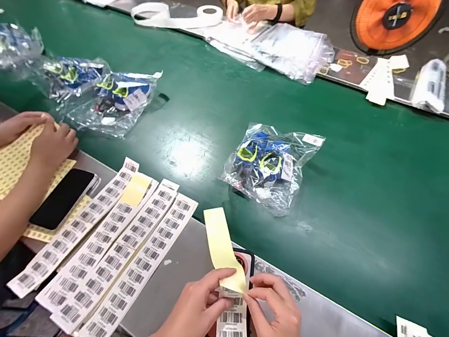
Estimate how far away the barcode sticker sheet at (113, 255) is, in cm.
45.7
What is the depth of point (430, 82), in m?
0.770
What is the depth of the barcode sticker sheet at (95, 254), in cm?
47.2
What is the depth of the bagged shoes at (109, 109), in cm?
70.6
